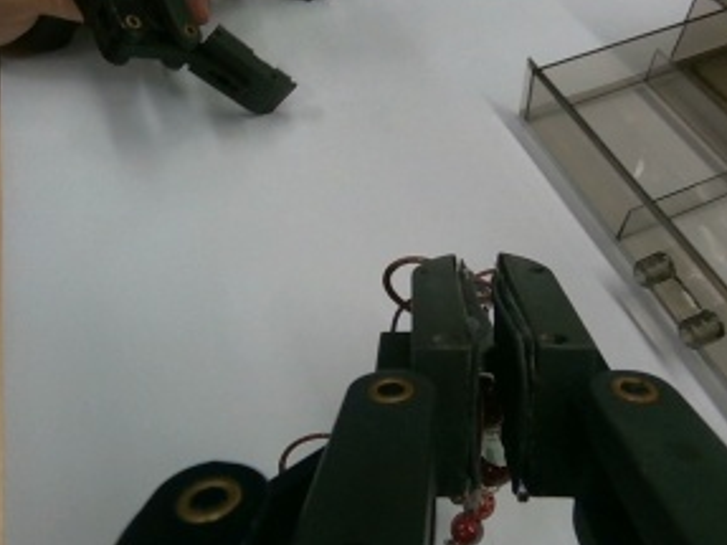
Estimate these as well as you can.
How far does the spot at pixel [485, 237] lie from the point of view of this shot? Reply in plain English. Its depth is about 212 mm.
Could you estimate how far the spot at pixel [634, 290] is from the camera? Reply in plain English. That's 192 mm.
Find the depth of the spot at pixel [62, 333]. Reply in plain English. Close to 207 mm.
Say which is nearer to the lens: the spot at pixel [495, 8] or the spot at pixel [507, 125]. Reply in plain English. the spot at pixel [507, 125]
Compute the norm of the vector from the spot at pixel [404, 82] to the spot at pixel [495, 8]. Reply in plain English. Close to 79 mm.
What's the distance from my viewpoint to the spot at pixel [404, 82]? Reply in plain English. Estimated at 266 mm.
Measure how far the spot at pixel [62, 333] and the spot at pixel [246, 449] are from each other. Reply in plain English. Roughly 83 mm.
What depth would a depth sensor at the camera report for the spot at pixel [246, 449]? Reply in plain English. Looks like 177 mm.
